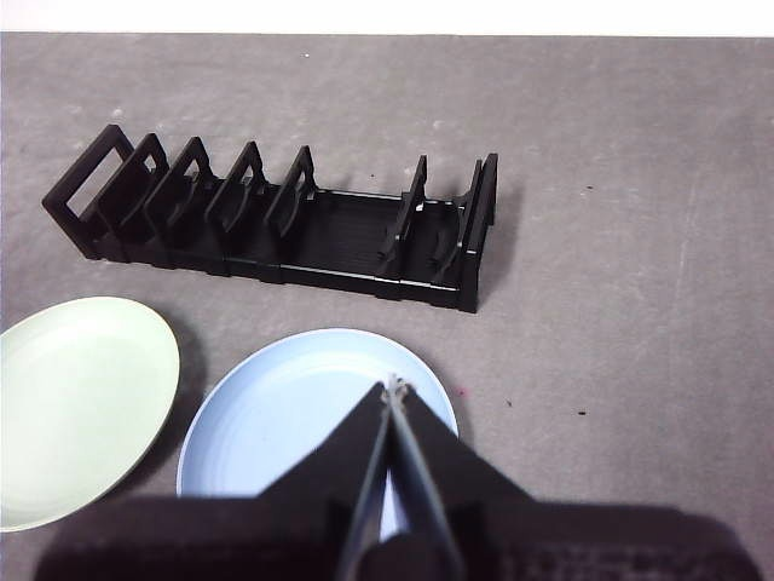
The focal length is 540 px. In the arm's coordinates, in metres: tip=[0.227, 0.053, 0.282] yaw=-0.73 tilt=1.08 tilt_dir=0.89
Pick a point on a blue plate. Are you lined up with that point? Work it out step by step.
Blue plate: at (292, 410)
Going straight down, the gripper lands: below the picture
Gap right in the picture ≈ -0.104 m
Gap up in the picture ≈ 0.139 m
Picture right, in the arm's axes = (cos(yaw), sin(yaw)) = (cos(-0.73), sin(-0.73)) = (0.745, -0.667)
Picture up, in the arm's axes = (-sin(yaw), cos(yaw)) = (0.667, 0.745)
Move = gap right × picture right + gap up × picture up = -0.104 × (0.745, -0.667) + 0.139 × (0.667, 0.745) = (0.015, 0.173) m
New position = tip + move = (0.227, 0.053) + (0.015, 0.173) = (0.242, 0.226) m
Distance to move = √(0.015² + 0.173²) = 0.174 m
Lined up (within 0.02 m)? 0.174 ≥ 0.02, so no
